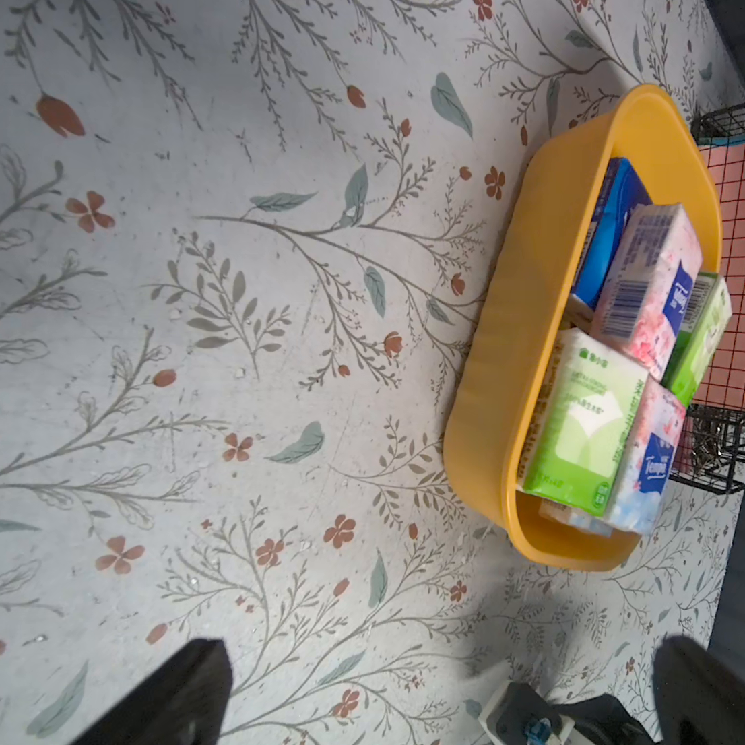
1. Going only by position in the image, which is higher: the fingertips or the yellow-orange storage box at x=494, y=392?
the yellow-orange storage box at x=494, y=392
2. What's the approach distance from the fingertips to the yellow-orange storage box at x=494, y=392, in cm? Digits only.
14.2
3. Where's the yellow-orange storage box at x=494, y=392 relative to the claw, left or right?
right
